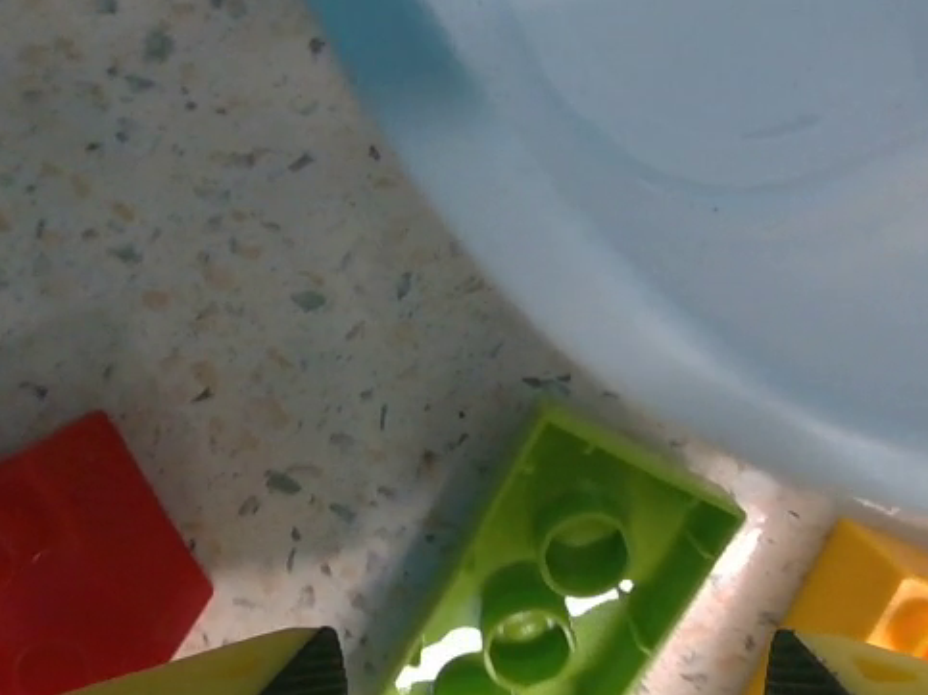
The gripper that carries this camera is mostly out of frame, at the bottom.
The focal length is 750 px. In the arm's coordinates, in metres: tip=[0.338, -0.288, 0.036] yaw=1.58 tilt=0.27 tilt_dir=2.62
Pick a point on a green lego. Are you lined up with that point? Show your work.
Green lego: pixel (594, 544)
Spot straight below the gripper: (545, 624)
Offset right in the picture ≈ 0.007 m
Offset up in the picture ≈ 0.011 m
Picture right, in the arm's axes = (cos(yaw), sin(yaw)) = (cos(1.58), sin(1.58)) = (-0.009, 1.000)
Picture up, in the arm's axes = (-sin(yaw), cos(yaw)) = (-1.000, -0.009)
Move = offset right * picture right + offset up * picture up = 0.007 * (-0.009, 1.000) + 0.011 * (-1.000, -0.009) = (-0.011, 0.007) m
Target = tip + move = (0.338, -0.288) + (-0.011, 0.007) = (0.327, -0.281) m
Distance to move = sqrt((-0.011)^2 + 0.007^2) = 0.013 m
Lined up (within 0.02 m)? 0.013 < 0.02, so yes
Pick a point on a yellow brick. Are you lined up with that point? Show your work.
Yellow brick: pixel (880, 592)
Spot straight below the gripper: (545, 624)
Offset right in the picture ≈ 0.046 m
Offset up in the picture ≈ 0.004 m
Picture right, in the arm's axes = (cos(yaw), sin(yaw)) = (cos(1.58), sin(1.58)) = (-0.009, 1.000)
Picture up, in the arm's axes = (-sin(yaw), cos(yaw)) = (-1.000, -0.009)
Move = offset right * picture right + offset up * picture up = 0.046 * (-0.009, 1.000) + 0.004 * (-1.000, -0.009) = (-0.004, 0.046) m
Target = tip + move = (0.338, -0.288) + (-0.004, 0.046) = (0.334, -0.242) m
Distance to move = sqrt((-0.004)^2 + 0.046^2) = 0.046 m
Lined up (within 0.02 m)? 0.046 >= 0.02, so no
